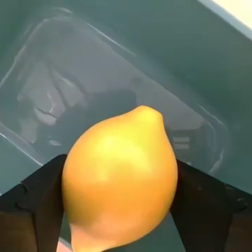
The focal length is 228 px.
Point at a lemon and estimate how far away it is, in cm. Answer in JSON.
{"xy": [118, 176], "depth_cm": 7.8}
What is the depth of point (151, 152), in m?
0.080
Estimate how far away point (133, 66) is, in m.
0.126
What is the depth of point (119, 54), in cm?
12.5
